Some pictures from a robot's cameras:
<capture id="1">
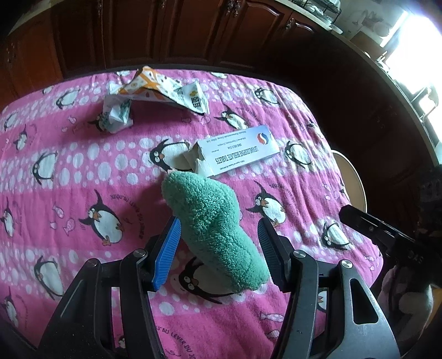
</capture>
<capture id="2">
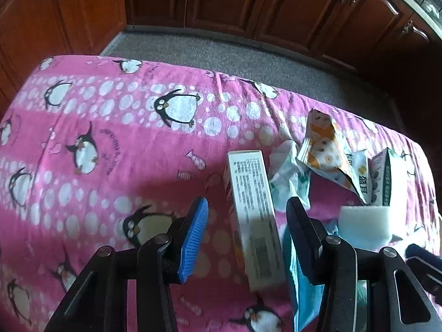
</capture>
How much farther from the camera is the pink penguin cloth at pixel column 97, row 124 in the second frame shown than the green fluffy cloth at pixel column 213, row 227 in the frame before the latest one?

4.3 cm.

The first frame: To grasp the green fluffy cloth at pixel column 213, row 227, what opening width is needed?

~5.1 cm.

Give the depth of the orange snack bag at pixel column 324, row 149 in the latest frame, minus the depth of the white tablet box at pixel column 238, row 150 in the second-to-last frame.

-3.3 cm.

